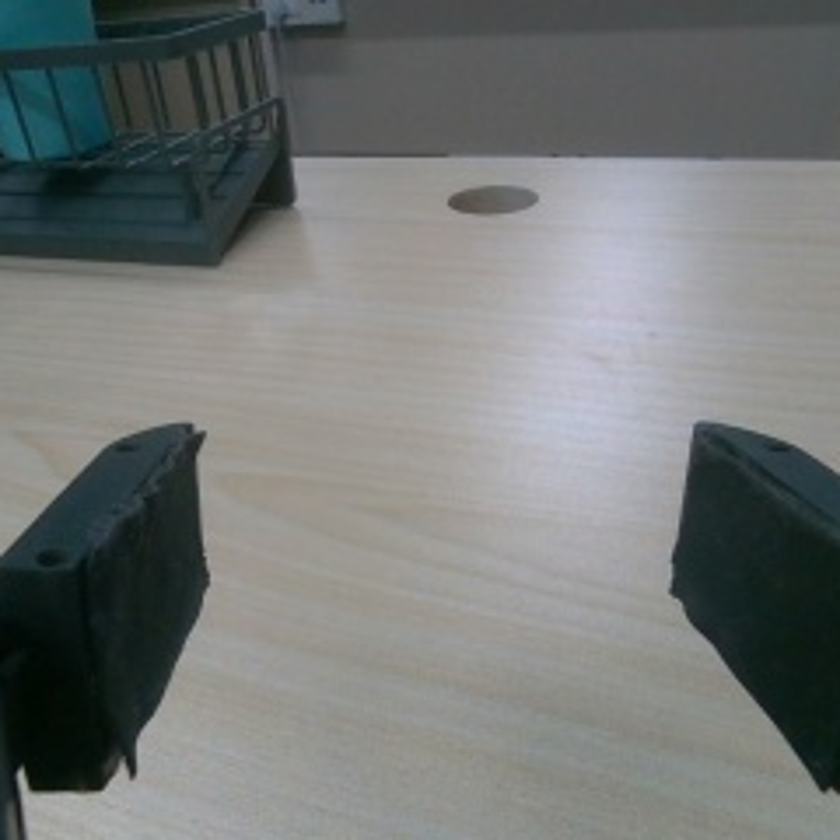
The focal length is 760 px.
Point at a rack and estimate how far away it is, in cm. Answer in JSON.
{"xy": [96, 148], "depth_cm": 42.8}
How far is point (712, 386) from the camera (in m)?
0.250
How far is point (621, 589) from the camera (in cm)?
18.1
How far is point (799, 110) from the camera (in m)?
1.447
